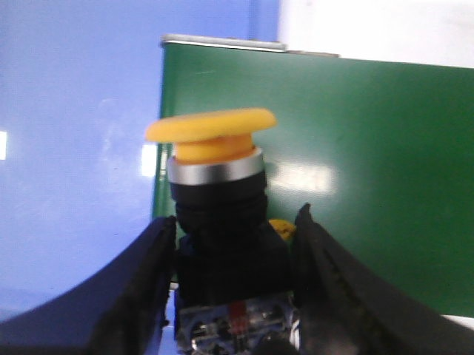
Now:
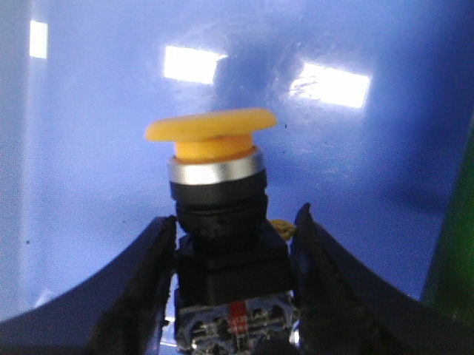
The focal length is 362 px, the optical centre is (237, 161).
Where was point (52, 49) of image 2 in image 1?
out of view
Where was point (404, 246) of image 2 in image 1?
hidden
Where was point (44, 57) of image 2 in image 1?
out of view
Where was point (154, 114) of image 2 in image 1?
[43, 169]
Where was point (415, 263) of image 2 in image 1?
hidden
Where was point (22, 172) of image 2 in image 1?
out of view
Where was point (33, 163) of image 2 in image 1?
out of view
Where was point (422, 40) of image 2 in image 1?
hidden
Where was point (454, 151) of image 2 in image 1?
hidden
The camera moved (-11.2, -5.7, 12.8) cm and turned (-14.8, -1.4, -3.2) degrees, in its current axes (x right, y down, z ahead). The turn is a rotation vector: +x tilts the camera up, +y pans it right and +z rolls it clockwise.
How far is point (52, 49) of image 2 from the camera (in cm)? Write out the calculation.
Same point in image 1: out of view, so can't triangulate
Estimated depth: about 16.7 cm
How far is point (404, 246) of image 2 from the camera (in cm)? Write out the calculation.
Same point in image 1: hidden, so can't triangulate
Estimated depth: about 17.1 cm
